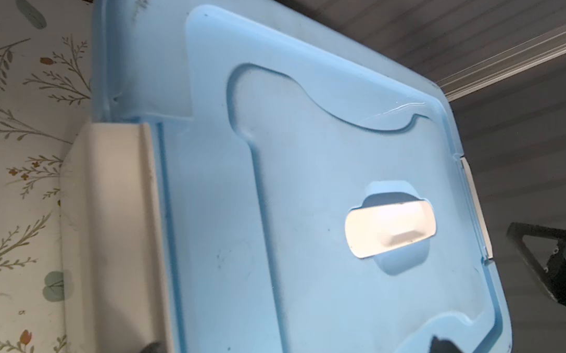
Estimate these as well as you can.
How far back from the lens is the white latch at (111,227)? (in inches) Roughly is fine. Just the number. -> 4
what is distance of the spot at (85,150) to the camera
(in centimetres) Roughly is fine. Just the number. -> 11
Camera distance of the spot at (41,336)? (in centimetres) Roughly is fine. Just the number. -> 23
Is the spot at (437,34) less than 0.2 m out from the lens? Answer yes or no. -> no
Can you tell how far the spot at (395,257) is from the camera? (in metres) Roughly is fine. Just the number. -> 0.21
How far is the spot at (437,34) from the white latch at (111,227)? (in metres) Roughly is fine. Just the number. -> 0.58
